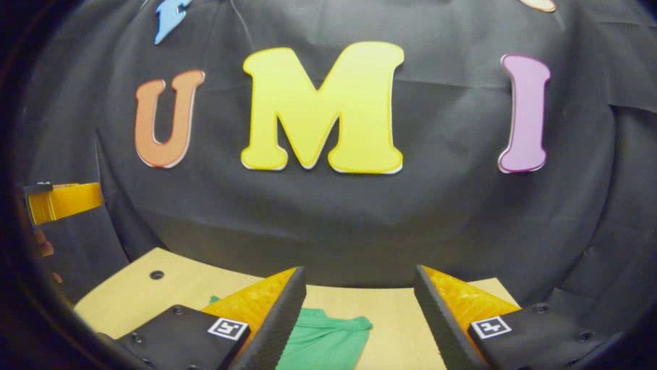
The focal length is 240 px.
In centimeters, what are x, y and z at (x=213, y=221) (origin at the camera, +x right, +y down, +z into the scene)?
(-30.4, 11.2, 55.0)

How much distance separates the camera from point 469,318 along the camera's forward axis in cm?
6.8

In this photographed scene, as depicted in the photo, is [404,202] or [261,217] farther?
[261,217]

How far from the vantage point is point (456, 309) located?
7.8cm

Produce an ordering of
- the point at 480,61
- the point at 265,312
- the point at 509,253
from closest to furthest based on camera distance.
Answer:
the point at 265,312 → the point at 480,61 → the point at 509,253

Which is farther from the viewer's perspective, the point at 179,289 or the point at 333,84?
the point at 179,289

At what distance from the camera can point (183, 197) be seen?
1.815ft

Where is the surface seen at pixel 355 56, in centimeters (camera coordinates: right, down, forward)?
(5.1, -30.6, 41.9)

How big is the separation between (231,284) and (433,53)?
0.81 meters

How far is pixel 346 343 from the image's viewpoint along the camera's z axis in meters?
0.35

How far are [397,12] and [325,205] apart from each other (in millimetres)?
535

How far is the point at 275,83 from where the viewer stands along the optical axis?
461 millimetres

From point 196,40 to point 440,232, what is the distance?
0.87 meters

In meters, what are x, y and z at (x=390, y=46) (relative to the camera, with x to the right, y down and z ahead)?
(0.125, -0.334, 0.401)

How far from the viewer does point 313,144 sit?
47.0 centimetres

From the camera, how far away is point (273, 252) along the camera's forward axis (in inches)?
21.35

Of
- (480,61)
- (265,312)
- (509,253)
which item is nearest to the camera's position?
(265,312)

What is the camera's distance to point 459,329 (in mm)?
62

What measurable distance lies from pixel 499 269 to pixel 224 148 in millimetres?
804

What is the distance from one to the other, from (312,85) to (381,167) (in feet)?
0.81

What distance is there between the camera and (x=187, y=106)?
19.93 inches

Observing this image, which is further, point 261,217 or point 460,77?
point 261,217

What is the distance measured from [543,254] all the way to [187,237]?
41.26 inches
